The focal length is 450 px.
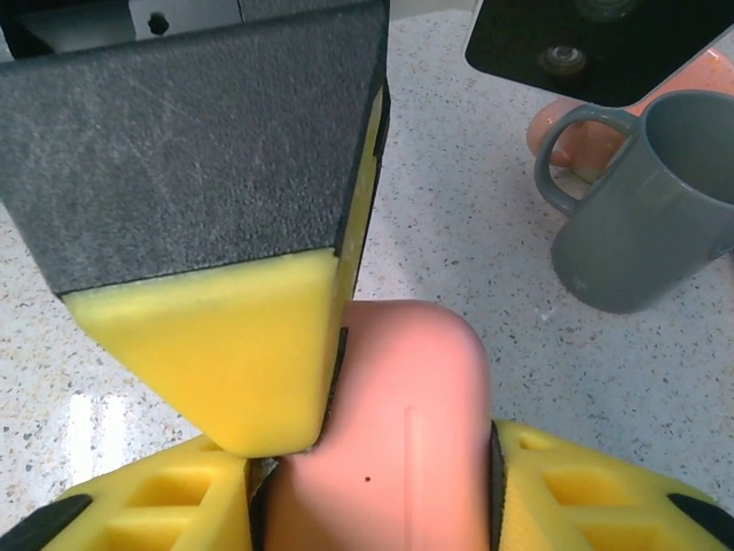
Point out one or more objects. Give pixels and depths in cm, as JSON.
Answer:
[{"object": "grey mug", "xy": [641, 208], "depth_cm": 22.3}]

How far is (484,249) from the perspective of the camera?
31.3cm

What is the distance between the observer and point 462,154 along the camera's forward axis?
14.04 inches

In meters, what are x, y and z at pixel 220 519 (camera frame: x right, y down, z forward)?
(-0.021, 0.035, 0.065)

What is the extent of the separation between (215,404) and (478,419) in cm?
4.4

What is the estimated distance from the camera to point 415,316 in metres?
0.081

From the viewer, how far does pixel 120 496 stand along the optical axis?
0.065 metres

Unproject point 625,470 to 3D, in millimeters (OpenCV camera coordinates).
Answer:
(40, 29, 69)

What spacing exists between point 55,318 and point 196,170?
27.6 centimetres

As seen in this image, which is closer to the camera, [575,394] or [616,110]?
[616,110]

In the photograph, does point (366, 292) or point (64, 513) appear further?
point (366, 292)

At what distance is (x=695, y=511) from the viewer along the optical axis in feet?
0.188

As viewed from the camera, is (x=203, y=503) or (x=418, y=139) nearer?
(x=203, y=503)

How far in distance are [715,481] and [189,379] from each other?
0.990 feet

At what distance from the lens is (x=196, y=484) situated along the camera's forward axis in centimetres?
6.8

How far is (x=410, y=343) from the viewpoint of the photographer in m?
0.079

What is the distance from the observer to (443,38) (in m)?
0.430

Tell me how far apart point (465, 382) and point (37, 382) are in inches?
10.65
